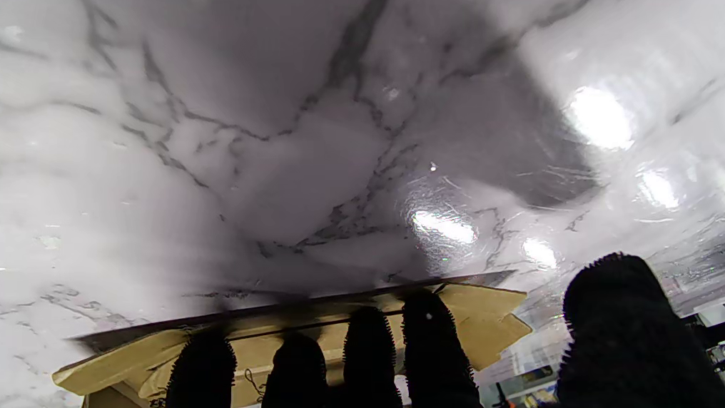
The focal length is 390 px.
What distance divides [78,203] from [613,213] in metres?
0.174

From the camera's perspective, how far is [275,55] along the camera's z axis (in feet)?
0.201

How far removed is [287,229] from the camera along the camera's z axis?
103mm

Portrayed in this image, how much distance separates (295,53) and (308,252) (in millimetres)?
67

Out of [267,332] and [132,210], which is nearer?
[132,210]

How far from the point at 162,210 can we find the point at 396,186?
2.13 inches

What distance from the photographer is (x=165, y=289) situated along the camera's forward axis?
0.372ft

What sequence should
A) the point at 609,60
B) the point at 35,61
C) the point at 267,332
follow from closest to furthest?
1. the point at 35,61
2. the point at 609,60
3. the point at 267,332

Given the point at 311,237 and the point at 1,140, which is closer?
the point at 1,140

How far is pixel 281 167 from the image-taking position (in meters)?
0.082

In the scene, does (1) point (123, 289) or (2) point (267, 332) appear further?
(2) point (267, 332)

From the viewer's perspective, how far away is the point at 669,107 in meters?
0.101

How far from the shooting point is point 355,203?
101mm

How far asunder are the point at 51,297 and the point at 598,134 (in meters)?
0.151

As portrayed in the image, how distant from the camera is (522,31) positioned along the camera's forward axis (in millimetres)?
69

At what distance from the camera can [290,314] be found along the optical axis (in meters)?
0.138

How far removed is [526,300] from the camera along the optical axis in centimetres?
23.8

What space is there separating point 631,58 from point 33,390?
0.771 feet

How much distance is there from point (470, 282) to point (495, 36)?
132mm

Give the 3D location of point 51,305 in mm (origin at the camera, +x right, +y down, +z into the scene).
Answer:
(-85, 28, 105)

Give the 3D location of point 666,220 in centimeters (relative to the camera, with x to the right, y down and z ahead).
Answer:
(14.1, 0.8, 18.0)

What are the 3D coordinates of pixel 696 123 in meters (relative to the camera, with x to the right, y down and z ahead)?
(0.095, -0.023, 0.111)

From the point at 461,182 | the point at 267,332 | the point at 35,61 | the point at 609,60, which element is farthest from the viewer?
the point at 267,332
